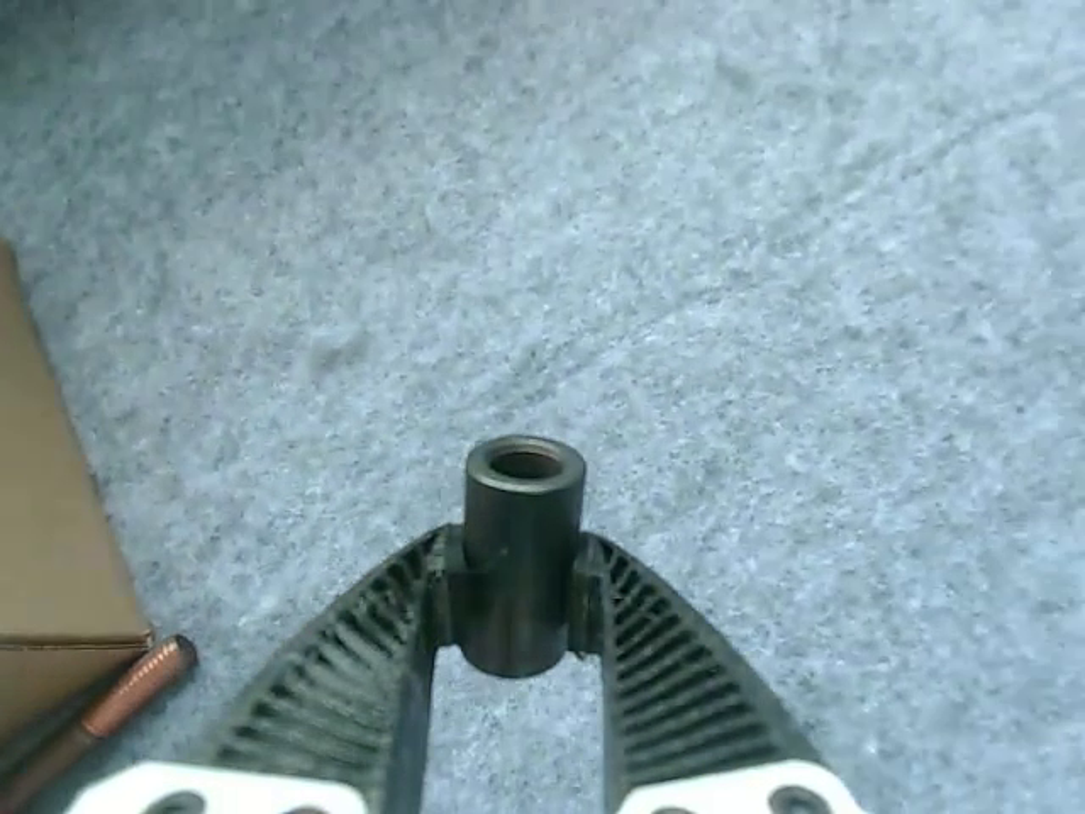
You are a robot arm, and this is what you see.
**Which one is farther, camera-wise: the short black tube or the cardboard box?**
cardboard box

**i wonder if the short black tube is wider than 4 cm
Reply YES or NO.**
NO.

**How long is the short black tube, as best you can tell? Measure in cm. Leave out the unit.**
3.8

